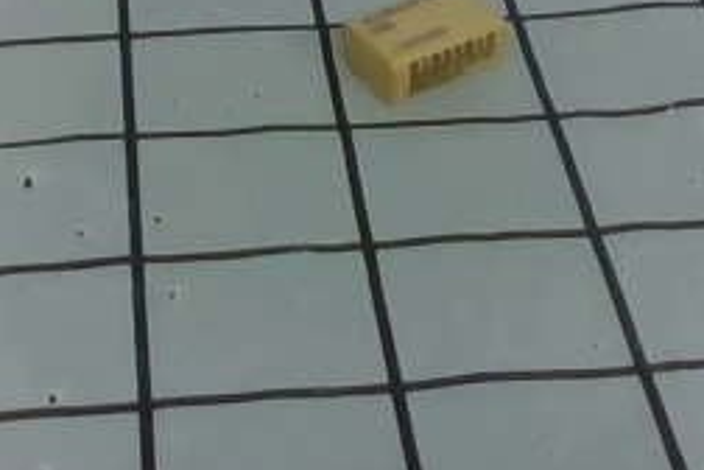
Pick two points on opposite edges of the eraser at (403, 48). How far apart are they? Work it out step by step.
Real span ~ 3.9 cm
Opposite edges: (353, 69), (495, 11)
Span in the image = sqrt((495 - 353)**2 + (69 - 11)**2) = 153 px
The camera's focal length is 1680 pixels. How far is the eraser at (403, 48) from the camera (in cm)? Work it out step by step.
Depth = focal length * real span / span in the image = 1680 * 3.9 / 153 = 42.8 cm
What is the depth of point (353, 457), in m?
0.325
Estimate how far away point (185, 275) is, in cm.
36.3
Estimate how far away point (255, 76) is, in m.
0.419
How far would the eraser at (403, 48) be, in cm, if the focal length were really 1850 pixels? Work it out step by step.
Depth = focal length * real span / span in the image = 1850 * 3.9 / 153 = 47.2 cm
